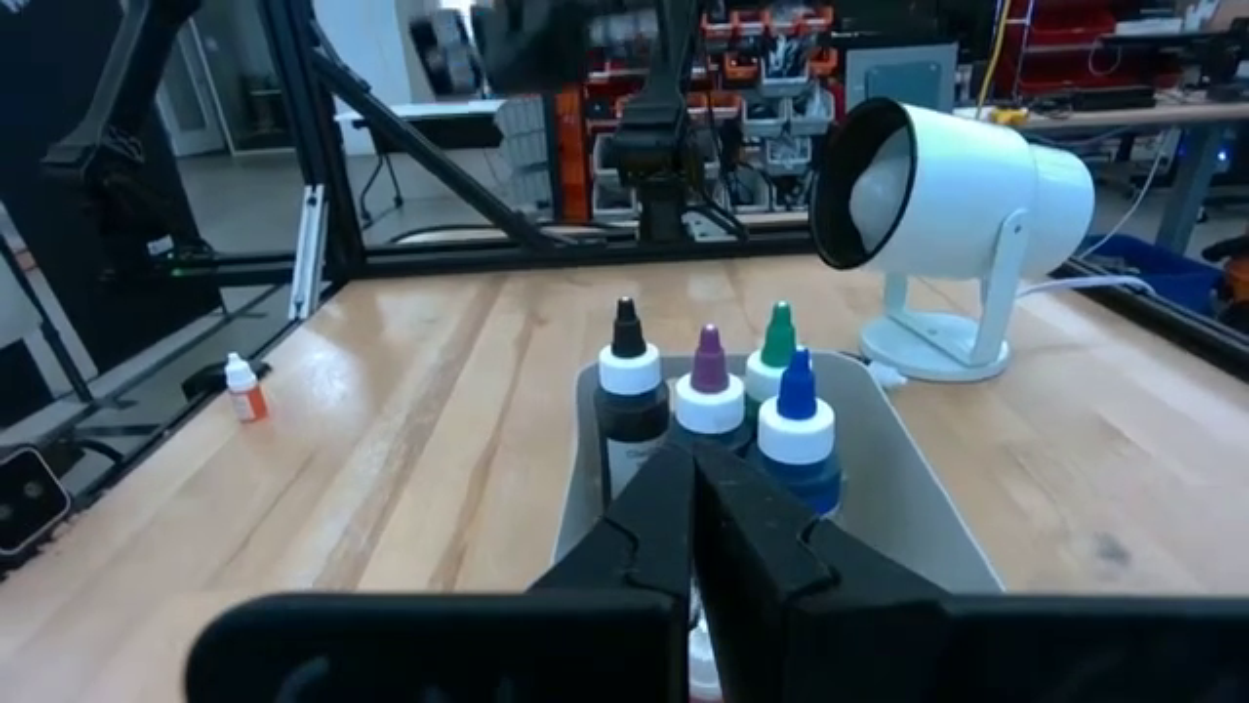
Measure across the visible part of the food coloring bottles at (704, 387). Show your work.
True size ≈ 2.6 cm
Endpoints: (676, 384), (742, 392)
Size in pixels = sqrt((742 - 676)^2 + (392 - 384)^2) = 66 px
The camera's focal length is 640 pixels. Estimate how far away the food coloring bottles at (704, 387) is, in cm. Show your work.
Distance from the camera = focal length * true size / size in pixels = 640 * 2.6 / 66 = 25.2 cm
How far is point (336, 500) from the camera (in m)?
0.358
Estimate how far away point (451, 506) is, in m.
0.349
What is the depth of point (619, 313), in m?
0.270
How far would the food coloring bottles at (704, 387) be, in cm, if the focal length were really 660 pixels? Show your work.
Distance from the camera = focal length * true size / size in pixels = 660 * 2.6 / 66 = 26.0 cm
